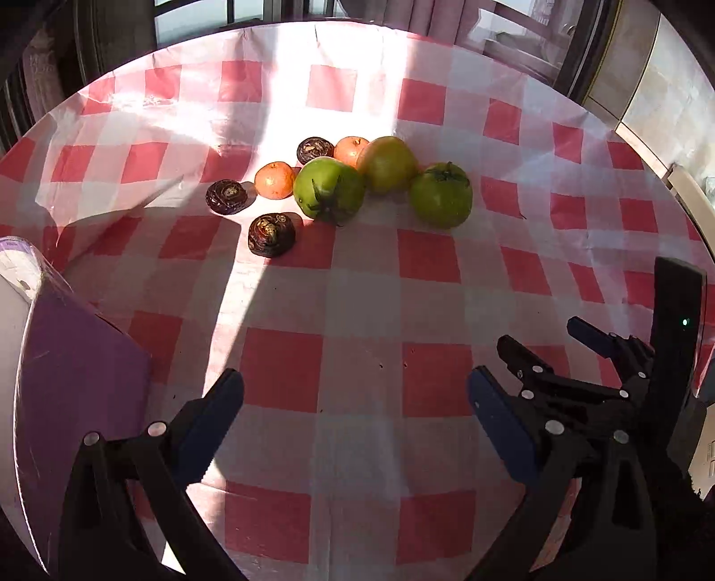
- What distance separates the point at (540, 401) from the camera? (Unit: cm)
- About 11.0 cm.
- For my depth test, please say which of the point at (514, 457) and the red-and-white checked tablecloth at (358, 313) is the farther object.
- It's the red-and-white checked tablecloth at (358, 313).
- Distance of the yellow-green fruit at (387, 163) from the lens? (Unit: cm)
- Roughly 23.3 cm from the viewpoint.
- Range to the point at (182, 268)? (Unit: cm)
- Roughly 20.7 cm from the viewpoint.
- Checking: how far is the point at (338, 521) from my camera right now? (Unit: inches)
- Roughly 5.0 in.
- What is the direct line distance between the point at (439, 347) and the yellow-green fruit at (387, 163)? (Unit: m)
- approx 0.168 m
